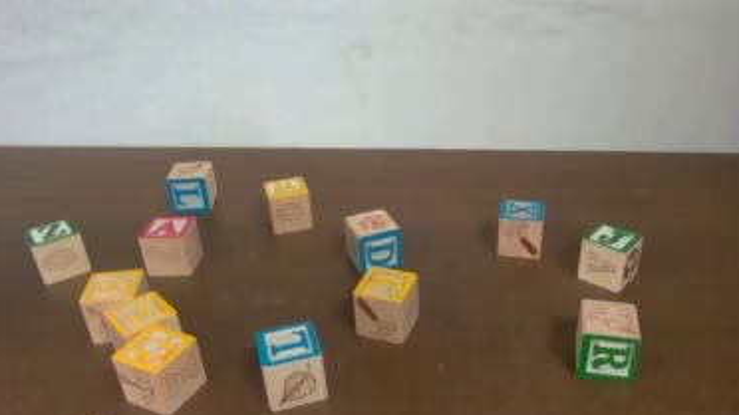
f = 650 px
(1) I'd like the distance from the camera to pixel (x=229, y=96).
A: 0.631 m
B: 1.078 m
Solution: A
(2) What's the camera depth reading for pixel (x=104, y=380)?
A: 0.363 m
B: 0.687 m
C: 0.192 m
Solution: A
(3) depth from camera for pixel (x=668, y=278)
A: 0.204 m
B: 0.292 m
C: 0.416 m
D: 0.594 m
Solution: C
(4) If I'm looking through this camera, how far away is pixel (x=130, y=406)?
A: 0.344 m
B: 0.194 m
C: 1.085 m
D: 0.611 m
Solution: A
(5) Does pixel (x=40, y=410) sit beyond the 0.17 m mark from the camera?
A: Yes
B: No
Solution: A
